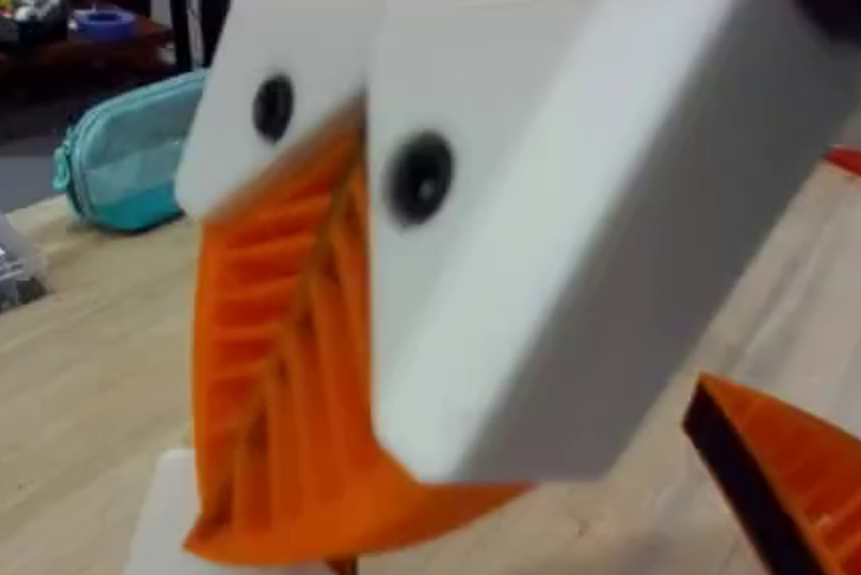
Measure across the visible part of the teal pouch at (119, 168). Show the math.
True span ≈ 11.1 cm
Endpoints: (108, 226), (135, 91)
Span in the image = √((135 − 108)² + (226 − 91)²) = 138 px
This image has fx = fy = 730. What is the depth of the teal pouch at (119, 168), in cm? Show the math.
Distance from the camera = focal length × true span / span in the image = 730 × 11.1 / 138 = 58.7 cm
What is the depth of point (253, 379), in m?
0.14
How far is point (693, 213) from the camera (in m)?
0.08
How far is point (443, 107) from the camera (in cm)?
8.7
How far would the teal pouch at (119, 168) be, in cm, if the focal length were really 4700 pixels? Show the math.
Distance from the camera = focal length × true span / span in the image = 4700 × 11.1 / 138 = 378.0 cm
